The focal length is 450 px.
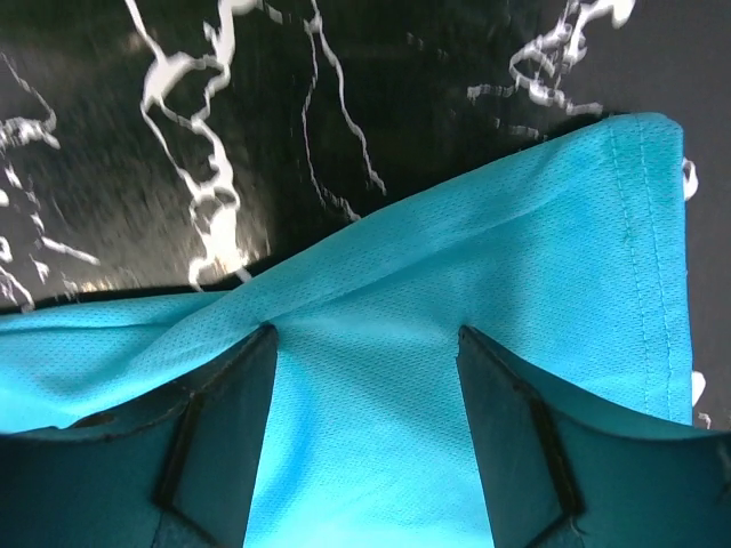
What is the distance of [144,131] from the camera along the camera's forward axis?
0.13 metres

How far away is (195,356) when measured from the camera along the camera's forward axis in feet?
0.47

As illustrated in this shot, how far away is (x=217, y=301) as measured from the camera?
5.51 inches

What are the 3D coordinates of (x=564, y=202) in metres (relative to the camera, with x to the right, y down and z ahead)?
(0.059, -0.023, 0.135)

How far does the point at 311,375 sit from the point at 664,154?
0.418 feet

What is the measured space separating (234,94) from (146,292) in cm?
6.9

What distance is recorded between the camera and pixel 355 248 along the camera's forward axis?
135 mm

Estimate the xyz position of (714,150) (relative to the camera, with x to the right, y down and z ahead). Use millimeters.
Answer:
(103, -38, 132)

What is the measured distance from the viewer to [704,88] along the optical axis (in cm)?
12.5

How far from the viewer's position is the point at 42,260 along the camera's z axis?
0.458 ft

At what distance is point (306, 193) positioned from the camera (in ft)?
0.44

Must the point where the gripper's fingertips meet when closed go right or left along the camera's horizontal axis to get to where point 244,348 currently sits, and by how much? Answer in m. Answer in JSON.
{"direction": "left", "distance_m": 0.032}

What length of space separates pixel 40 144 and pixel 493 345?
0.14m

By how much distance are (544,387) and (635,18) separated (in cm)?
10.2

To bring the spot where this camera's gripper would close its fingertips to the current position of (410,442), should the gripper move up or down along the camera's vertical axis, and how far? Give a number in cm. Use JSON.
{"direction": "down", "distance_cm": 3.9}

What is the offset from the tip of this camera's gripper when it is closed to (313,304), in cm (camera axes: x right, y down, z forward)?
(-1.6, -1.1, -0.9)

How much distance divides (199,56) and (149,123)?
2.4 centimetres

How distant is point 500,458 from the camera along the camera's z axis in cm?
10.1

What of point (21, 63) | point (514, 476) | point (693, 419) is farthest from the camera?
point (693, 419)

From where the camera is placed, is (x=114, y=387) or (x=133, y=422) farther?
(x=114, y=387)

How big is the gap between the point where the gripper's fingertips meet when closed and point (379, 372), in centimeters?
1.3

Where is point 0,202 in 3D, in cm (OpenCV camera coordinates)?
(-11.1, -2.3, 13.3)

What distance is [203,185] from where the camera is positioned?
13.2 cm

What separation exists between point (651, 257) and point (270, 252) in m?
0.12

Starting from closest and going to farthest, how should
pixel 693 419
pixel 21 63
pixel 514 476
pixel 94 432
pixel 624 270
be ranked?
pixel 94 432, pixel 514 476, pixel 21 63, pixel 624 270, pixel 693 419

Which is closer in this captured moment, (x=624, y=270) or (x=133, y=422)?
(x=133, y=422)
